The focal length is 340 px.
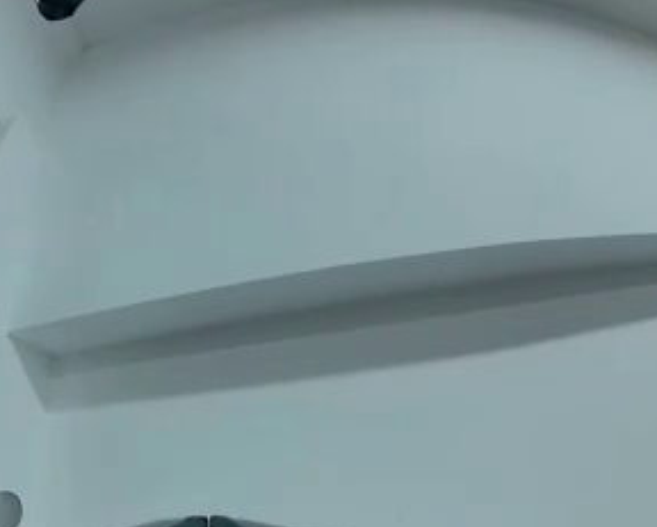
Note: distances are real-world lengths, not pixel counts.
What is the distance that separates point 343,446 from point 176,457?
32.9cm

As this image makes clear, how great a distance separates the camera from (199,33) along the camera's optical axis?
4.402ft

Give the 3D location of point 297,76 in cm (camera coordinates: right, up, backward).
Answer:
(-6.6, 57.0, -105.4)

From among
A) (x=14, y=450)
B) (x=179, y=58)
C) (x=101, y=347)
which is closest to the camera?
(x=14, y=450)

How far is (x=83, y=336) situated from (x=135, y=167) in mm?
458

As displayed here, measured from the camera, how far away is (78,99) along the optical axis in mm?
1085

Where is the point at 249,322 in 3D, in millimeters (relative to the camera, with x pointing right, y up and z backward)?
(-167, -126, -732)

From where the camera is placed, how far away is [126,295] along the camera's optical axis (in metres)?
0.58

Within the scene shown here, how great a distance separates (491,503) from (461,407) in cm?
19.1

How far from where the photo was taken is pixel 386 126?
898mm

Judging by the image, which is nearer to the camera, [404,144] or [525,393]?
[525,393]

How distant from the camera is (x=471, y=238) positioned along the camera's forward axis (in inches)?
27.48

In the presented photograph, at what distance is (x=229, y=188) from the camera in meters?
0.75

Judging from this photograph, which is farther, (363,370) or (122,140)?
(122,140)

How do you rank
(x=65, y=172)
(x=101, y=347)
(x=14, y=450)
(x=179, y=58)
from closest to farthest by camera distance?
1. (x=14, y=450)
2. (x=101, y=347)
3. (x=65, y=172)
4. (x=179, y=58)

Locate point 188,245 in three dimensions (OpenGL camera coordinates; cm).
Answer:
(-27.2, 4.5, -65.5)

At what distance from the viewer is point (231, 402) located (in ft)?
2.05

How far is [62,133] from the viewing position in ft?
3.11

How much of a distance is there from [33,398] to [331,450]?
675 mm

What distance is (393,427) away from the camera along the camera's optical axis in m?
0.63

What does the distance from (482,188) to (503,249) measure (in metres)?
0.15

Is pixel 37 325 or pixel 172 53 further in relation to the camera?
pixel 172 53

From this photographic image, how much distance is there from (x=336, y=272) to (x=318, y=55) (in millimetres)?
852
